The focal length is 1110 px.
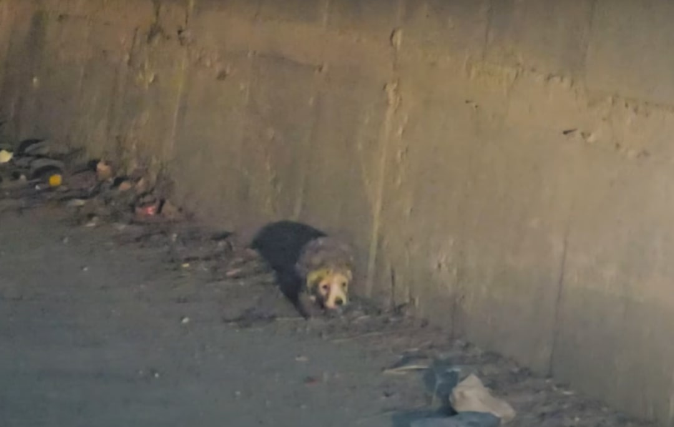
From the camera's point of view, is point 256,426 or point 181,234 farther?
point 181,234

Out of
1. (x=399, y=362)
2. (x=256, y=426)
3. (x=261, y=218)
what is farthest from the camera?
(x=261, y=218)

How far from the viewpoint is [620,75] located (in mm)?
4441

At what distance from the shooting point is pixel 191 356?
4777 mm

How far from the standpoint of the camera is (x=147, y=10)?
6.70 meters

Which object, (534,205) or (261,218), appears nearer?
(534,205)

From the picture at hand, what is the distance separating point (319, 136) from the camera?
5762mm

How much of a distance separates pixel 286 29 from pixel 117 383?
90.8 inches

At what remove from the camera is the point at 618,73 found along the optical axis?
4.45 m

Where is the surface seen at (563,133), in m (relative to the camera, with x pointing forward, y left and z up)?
(4.66, -0.95, 0.34)

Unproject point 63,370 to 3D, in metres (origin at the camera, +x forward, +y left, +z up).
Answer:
(4.47, 1.10, -0.63)

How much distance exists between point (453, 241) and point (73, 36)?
10.5 feet

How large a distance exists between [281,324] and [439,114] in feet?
4.05

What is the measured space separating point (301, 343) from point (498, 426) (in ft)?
3.68

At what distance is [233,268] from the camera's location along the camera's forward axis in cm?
594

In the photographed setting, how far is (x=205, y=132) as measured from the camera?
6387mm

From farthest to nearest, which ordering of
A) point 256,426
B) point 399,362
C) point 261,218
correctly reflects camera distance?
1. point 261,218
2. point 399,362
3. point 256,426

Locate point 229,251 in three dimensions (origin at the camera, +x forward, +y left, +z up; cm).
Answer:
(613, 59, -21)

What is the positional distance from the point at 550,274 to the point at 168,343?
66.3 inches

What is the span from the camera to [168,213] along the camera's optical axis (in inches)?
255

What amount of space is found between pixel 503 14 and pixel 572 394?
5.45ft

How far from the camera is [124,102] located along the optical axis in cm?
681

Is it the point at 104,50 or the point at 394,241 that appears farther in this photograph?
the point at 104,50
